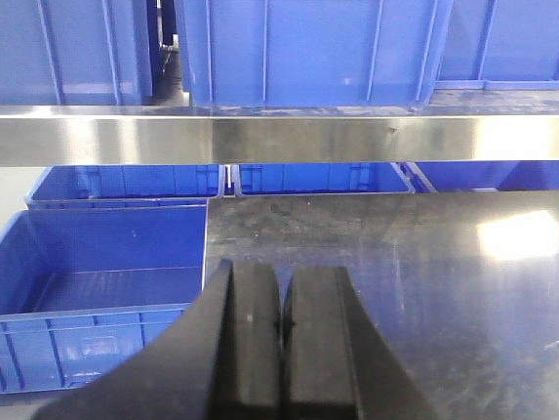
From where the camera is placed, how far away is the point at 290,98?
60.2 centimetres

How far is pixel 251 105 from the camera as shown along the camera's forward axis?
60.0cm

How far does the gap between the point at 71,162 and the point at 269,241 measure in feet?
0.813

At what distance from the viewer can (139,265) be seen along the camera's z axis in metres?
1.170

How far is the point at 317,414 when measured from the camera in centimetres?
7.3

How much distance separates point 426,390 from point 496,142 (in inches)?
13.86

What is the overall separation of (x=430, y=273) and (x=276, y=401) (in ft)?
1.401

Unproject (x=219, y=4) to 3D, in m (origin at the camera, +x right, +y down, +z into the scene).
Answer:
(-0.069, -0.233, 0.536)

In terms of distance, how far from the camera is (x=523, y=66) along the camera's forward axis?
722 mm

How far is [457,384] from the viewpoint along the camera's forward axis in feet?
1.199

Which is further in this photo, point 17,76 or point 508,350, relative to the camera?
point 17,76

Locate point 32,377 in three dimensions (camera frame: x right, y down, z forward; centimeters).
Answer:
(-42.5, 28.8, 83.5)

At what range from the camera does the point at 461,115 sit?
57.1cm

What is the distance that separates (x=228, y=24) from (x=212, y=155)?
0.153m

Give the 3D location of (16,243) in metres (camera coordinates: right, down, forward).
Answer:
(-0.559, 0.071, 1.018)

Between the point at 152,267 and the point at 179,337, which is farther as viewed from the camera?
the point at 152,267

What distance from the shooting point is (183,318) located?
0.298 feet

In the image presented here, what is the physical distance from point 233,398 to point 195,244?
3.601 feet

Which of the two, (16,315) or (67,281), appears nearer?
(16,315)

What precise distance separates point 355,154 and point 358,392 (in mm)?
521

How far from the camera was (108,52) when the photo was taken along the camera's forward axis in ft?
1.760

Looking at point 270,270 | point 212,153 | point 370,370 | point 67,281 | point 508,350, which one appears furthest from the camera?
point 67,281

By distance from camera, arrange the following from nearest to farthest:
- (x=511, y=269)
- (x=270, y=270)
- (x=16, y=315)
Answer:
(x=270, y=270) → (x=511, y=269) → (x=16, y=315)
